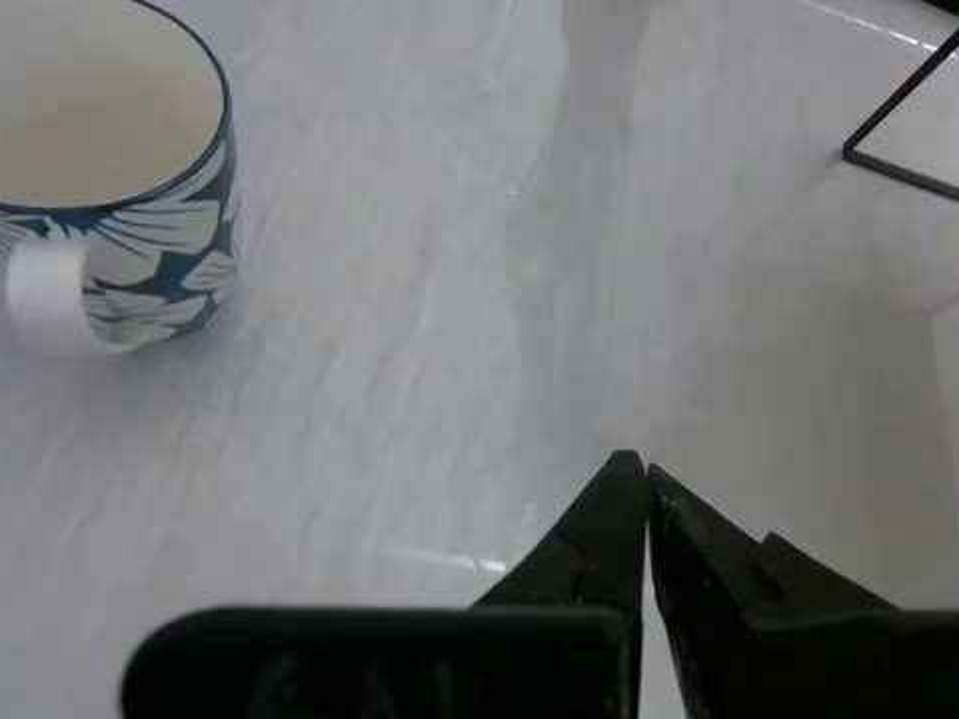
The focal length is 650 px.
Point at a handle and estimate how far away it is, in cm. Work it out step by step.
Position in the image: (46, 262)
Opposite edges: (25, 242), (90, 354)
Apparent span = √((90 − 25)² + (354 − 242)²) = 129 px
Real span ≈ 3.3 cm
Distance = focal length × real span ÷ apparent span = 650 × 3.3 ÷ 129 = 16.6 cm
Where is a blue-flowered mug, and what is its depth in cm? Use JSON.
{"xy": [82, 146], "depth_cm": 23.0}
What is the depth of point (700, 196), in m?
0.394
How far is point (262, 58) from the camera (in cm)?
33.9
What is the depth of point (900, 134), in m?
0.481
